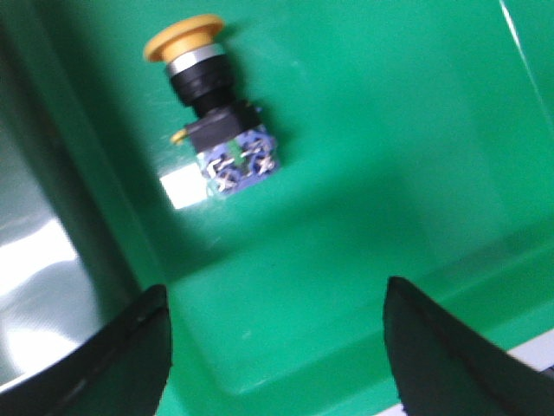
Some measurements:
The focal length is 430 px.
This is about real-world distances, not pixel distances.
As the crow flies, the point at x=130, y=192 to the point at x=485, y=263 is 0.19m.
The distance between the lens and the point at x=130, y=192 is 0.22m.
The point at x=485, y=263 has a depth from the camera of 0.23m.
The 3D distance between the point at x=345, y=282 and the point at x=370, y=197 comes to 0.05m.
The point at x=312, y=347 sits 0.23m from the camera.
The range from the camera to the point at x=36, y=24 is 0.20m.
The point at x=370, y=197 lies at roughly 0.22m from the camera.
